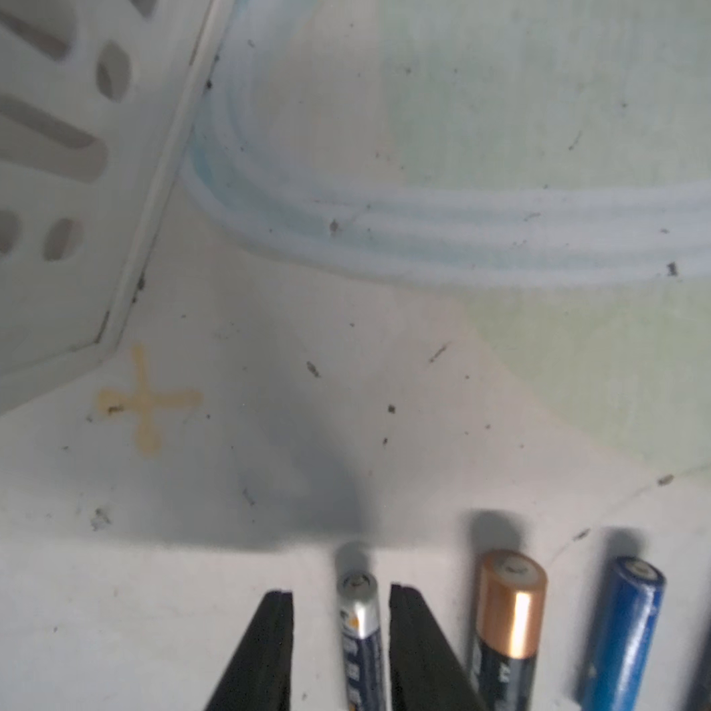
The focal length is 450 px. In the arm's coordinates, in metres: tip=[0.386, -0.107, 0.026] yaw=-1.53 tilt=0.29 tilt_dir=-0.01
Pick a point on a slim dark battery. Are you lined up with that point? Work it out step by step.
Slim dark battery: pixel (359, 634)
Going straight down, the gripper lands at: (342, 547)
Offset right in the picture: about 0.004 m
Offset up in the picture: about -0.017 m
Picture right, in the arm's axes = (cos(yaw), sin(yaw)) = (cos(-1.53), sin(-1.53)) = (0.041, -0.999)
Picture up, in the arm's axes = (-sin(yaw), cos(yaw)) = (0.999, 0.041)
Move = offset right * picture right + offset up * picture up = 0.004 * (0.041, -0.999) + (-0.017) * (0.999, 0.041) = (-0.017, -0.005) m
Goal = tip + move = (0.386, -0.107) + (-0.017, -0.005) = (0.369, -0.112) m
Length of the move = sqrt((-0.017)^2 + (-0.005)^2) = 0.018 m
Lined up (within 0.02 m)? 0.018 < 0.02, so yes
